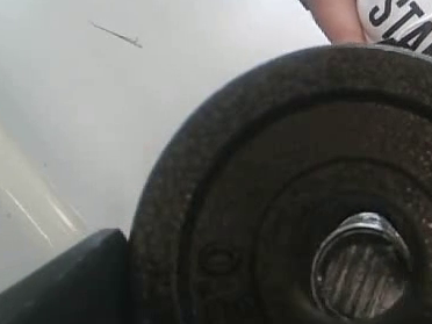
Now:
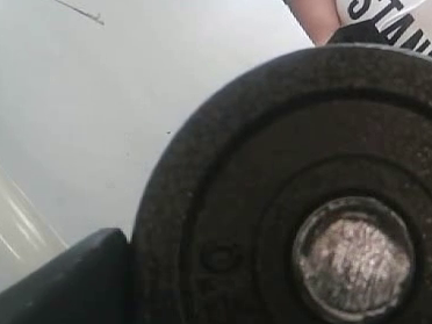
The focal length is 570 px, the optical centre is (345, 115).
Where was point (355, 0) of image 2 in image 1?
[376, 7]
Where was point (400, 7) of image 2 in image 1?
[420, 14]
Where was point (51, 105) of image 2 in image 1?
[90, 126]
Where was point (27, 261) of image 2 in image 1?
hidden
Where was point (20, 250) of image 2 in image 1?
hidden
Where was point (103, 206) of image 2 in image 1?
hidden
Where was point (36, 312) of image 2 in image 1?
on the gripper
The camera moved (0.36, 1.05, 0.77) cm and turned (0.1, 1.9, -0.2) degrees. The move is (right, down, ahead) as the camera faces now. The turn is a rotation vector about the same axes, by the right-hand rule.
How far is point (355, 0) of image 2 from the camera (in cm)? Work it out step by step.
Same point in image 1: (376, 7)
Lens distortion: small
With the camera's turn undone = (376, 7) rotated by (-0.1, -1.9, 0.2) degrees = (357, 8)
Parallax in y = 8 − 0 = 8 px, too small to triangulate
Depth ≈ 83.8 cm
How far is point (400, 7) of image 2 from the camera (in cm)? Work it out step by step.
Same point in image 1: (420, 14)
Lens distortion: small
With the camera's turn undone = (420, 14) rotated by (-0.1, -1.9, 0.2) degrees = (401, 16)
Parallax in y = 16 − 7 = 9 px, too small to triangulate
Depth ≈ 79.9 cm
